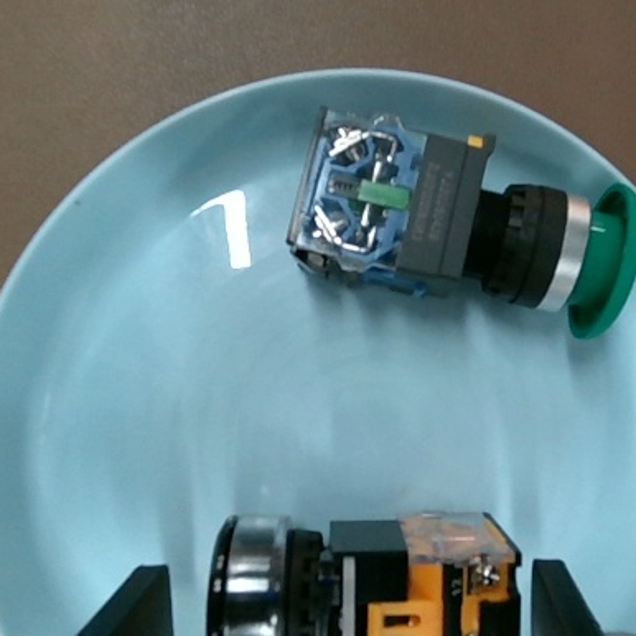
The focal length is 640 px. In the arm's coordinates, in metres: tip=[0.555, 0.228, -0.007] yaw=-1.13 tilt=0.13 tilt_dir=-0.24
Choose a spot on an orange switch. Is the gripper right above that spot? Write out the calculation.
Orange switch: pixel (366, 603)
Spot straight below the gripper: (354, 578)
Gap right in the image ~ 0.003 m
Gap up in the image ~ 0.005 m (measured in the arm's xy plane; from this camera angle, the point appears below the landing spot)
Image right, in the arm's axes = (cos(yaw), sin(yaw)) = (cos(-1.13), sin(-1.13)) = (0.427, -0.904)
Image up, in the arm's axes = (-sin(yaw), cos(yaw)) = (0.904, 0.427)
Move = gap right * image right + gap up * image up = 0.003 * (0.427, -0.904) + 0.005 * (0.904, 0.427) = (0.006, -0.001) m
Goal = tip + move = (0.555, 0.228) + (0.006, -0.001) = (0.561, 0.227) m
Length of the move = sqrt(0.006**2 + (-0.001)**2) = 0.006 m
Lined up (within 0.02 m)? 0.006 < 0.02, so yes
